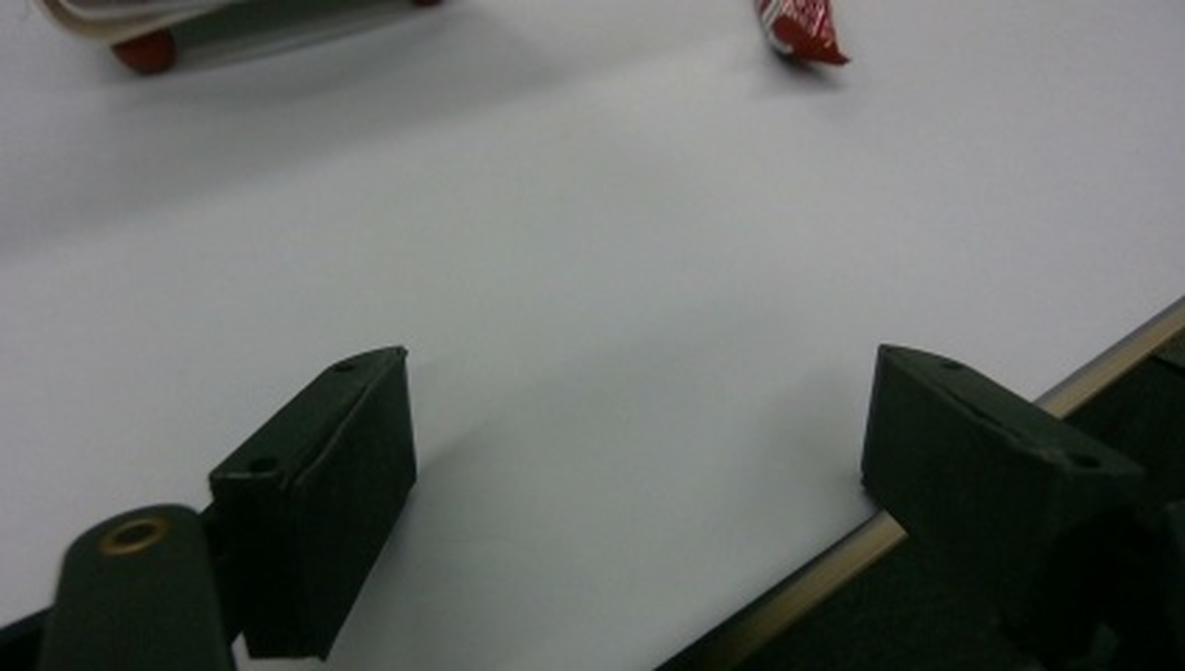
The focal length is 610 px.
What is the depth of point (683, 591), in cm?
9.3
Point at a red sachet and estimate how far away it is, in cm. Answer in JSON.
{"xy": [811, 40], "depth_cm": 18.0}
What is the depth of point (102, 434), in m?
0.110
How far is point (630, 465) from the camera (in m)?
0.106
